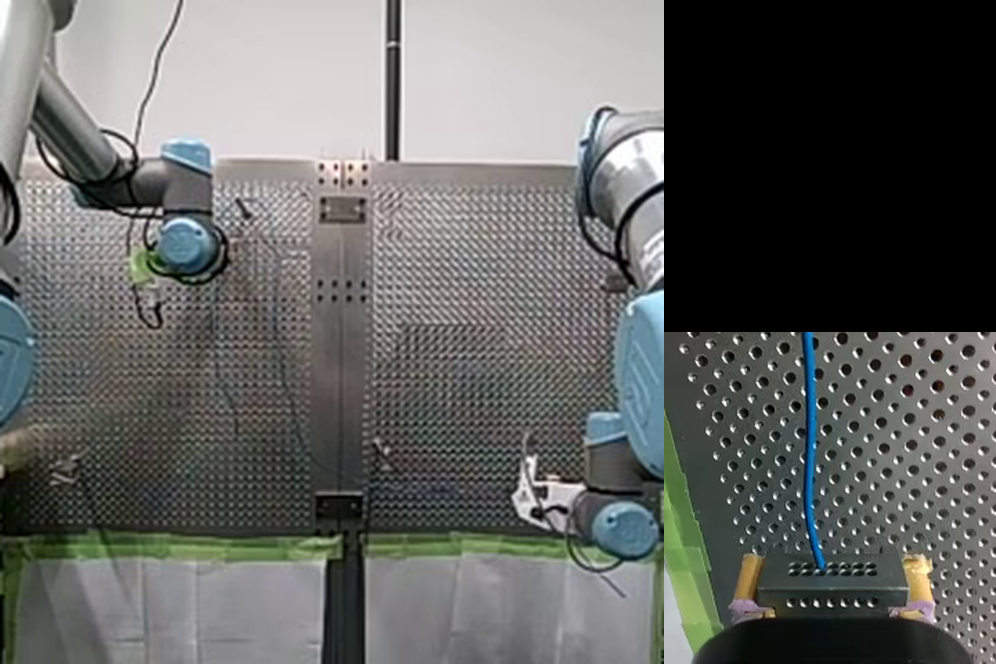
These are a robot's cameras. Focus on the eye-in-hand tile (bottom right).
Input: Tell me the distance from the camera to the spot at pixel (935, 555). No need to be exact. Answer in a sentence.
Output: Looking through the camera, the spot at pixel (935, 555) is about 35 cm away.
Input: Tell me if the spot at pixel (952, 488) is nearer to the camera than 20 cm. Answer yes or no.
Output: no
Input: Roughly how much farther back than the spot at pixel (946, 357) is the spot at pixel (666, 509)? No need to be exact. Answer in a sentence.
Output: From the viewpoint, the spot at pixel (666, 509) is farther than the spot at pixel (946, 357) by approximately 8 cm.
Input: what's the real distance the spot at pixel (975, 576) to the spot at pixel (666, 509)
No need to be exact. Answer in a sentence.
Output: Taking depth into account, the spot at pixel (975, 576) and the spot at pixel (666, 509) are 27 cm apart.
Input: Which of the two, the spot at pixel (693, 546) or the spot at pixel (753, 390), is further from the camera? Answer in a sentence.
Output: Between the spot at pixel (693, 546) and the spot at pixel (753, 390), the greater distance from the camera belongs to the spot at pixel (693, 546).
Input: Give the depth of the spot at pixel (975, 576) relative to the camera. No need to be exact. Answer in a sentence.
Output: From where the picture was taken, the spot at pixel (975, 576) is about 35 cm away.
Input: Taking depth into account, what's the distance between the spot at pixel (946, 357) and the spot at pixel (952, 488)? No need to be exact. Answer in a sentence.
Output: Measured point to point, the spot at pixel (946, 357) and the spot at pixel (952, 488) are 10 cm apart.
